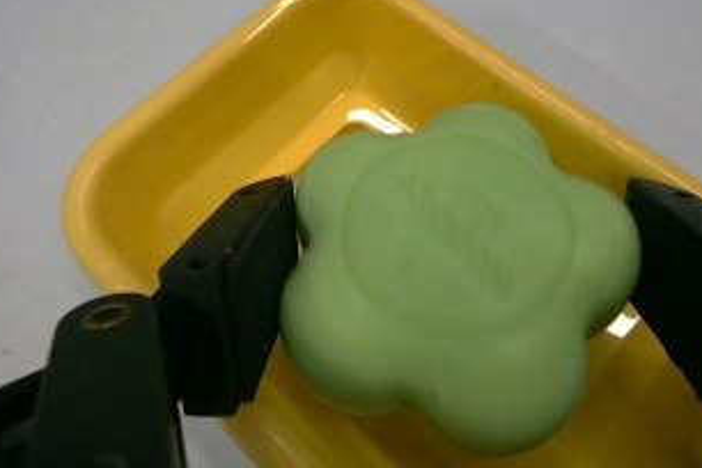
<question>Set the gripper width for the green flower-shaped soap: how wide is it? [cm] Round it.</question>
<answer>roughly 5 cm</answer>
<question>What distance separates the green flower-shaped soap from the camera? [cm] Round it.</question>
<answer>roughly 7 cm</answer>
